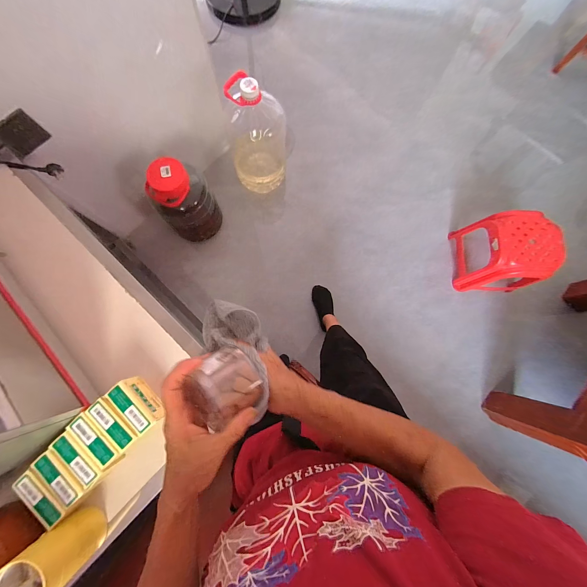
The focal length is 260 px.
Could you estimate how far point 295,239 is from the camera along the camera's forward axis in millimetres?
1213

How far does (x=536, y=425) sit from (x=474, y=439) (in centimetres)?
25.9

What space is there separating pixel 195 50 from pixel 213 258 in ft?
2.344

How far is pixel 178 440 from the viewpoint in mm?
253

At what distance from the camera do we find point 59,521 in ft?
1.469

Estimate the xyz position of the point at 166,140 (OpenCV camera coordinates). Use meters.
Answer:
(-0.474, -0.572, 0.972)

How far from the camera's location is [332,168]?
1247 millimetres

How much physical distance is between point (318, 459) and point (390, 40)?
204.2cm

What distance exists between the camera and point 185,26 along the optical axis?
772 mm

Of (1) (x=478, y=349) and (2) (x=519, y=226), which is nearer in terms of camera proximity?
(2) (x=519, y=226)

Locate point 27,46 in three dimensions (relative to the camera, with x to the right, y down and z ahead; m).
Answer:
(-0.598, -0.556, 0.585)

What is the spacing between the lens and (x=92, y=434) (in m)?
0.477

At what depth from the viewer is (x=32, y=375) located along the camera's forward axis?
60.3cm

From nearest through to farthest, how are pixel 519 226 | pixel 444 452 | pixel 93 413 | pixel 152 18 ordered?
pixel 444 452, pixel 93 413, pixel 152 18, pixel 519 226

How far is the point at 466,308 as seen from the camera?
112.8 centimetres

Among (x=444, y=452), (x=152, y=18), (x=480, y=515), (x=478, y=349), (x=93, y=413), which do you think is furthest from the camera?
(x=478, y=349)

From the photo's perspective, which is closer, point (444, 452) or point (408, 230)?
point (444, 452)

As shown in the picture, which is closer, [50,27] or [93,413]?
[93,413]

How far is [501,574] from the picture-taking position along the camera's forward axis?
0.172 m

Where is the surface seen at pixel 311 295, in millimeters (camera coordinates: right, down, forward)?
(80, 7, 1156)

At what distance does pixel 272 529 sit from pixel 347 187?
1255 mm

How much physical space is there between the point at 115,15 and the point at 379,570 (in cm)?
116.1

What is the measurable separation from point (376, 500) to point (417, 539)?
0.149ft
